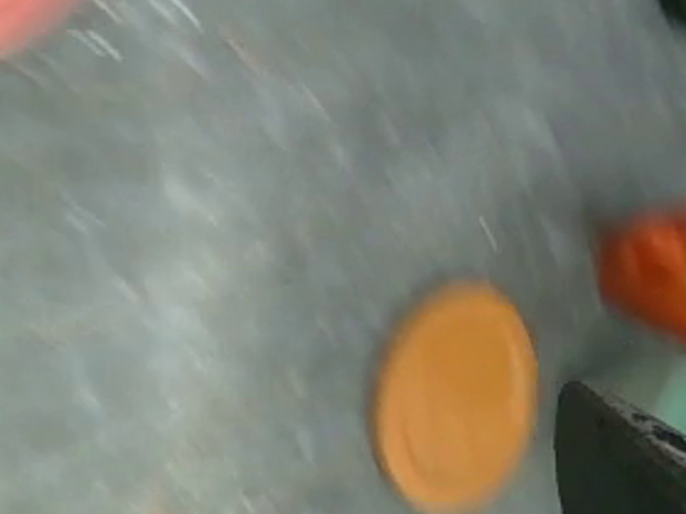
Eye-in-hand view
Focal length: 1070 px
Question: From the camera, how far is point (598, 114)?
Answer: roughly 48.3 centimeters

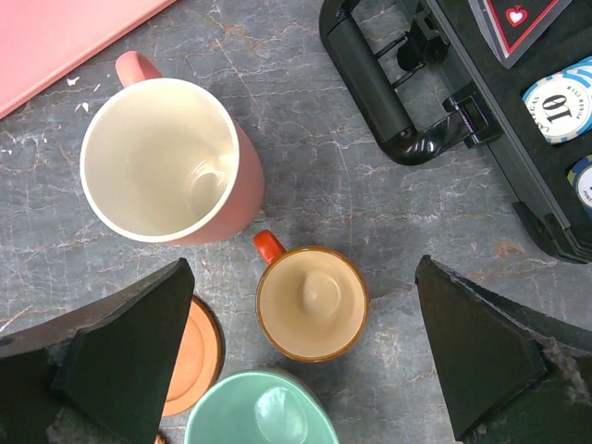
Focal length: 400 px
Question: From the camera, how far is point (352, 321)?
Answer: roughly 22.7 centimeters

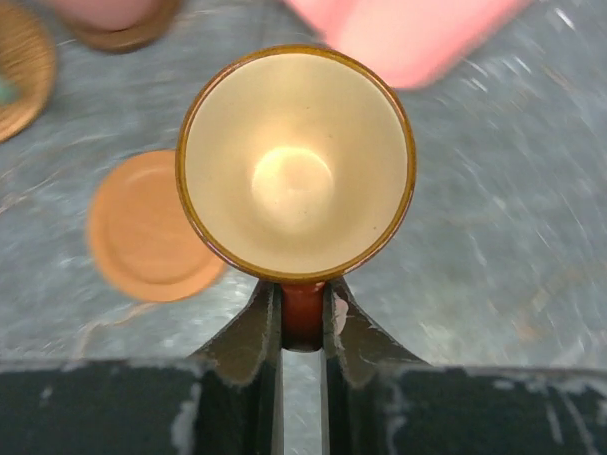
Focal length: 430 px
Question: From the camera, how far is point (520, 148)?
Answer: roughly 26.1 centimeters

